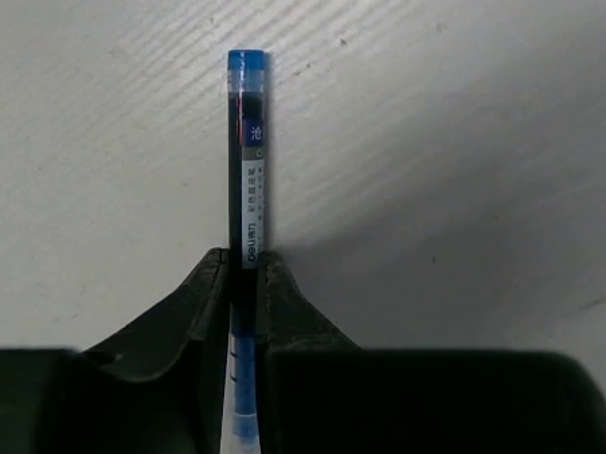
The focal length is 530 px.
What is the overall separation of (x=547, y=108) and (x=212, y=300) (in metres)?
0.091

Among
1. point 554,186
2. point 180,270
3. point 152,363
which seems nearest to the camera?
point 152,363

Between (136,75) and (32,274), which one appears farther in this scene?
(32,274)

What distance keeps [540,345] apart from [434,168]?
0.184ft

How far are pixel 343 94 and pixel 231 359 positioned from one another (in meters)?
0.072

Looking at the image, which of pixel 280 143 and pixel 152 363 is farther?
pixel 280 143

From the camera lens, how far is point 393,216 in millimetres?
143

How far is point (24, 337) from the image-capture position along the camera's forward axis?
0.175 m

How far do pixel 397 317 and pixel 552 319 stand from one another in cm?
4.0

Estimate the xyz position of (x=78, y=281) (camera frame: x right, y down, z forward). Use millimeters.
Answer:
(-72, 17, 165)

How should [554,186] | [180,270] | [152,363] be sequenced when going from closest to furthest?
[152,363] → [554,186] → [180,270]

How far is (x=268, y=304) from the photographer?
101 mm

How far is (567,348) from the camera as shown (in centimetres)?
14.6

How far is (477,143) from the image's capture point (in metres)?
0.134

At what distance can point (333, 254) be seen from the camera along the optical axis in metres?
0.148

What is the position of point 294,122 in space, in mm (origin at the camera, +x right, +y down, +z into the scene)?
(-2, -28, 140)

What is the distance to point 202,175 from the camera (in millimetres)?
148

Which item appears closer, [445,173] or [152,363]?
[152,363]

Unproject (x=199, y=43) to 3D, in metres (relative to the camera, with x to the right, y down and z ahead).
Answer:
(-0.028, -0.049, 0.138)

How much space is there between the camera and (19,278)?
0.168 metres

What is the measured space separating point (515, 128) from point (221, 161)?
76 millimetres

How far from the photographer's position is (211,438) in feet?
0.296

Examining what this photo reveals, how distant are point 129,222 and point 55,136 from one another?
34 millimetres
